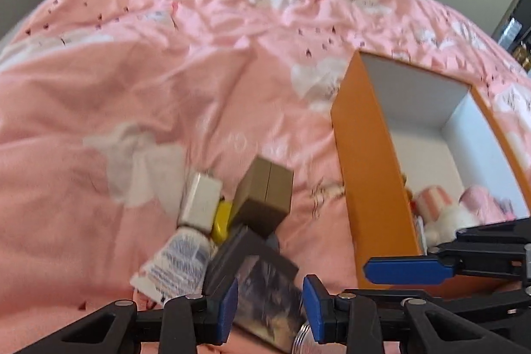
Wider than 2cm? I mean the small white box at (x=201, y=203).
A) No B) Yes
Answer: B
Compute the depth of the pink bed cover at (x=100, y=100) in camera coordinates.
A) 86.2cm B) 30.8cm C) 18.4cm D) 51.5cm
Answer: B
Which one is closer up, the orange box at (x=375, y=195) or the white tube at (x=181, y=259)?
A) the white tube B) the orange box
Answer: A
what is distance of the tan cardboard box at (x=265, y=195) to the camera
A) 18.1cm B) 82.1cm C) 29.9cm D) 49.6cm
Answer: C
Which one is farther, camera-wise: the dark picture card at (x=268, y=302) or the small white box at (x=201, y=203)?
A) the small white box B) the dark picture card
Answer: A
